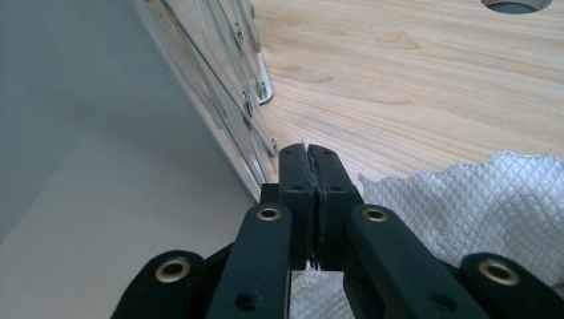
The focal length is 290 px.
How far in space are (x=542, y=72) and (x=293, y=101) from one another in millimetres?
173

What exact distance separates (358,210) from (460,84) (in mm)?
183

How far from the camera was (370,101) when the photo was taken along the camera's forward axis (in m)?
0.214

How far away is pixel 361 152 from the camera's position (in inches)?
7.52

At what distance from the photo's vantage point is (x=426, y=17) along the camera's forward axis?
0.842ft

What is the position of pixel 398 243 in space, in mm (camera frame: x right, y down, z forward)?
(25, 18, 62)

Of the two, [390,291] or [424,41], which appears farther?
[424,41]

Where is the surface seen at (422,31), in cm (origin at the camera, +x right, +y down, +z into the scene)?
(12.2, -11.1, 24.8)

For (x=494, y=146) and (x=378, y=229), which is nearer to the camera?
(x=378, y=229)

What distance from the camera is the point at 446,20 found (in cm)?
24.9

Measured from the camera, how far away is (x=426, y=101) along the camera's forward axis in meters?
0.204

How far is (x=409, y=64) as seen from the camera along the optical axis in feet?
0.749

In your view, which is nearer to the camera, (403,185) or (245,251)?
(245,251)

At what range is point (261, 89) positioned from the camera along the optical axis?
238 mm

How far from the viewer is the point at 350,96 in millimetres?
221

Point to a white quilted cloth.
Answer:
(480,200)
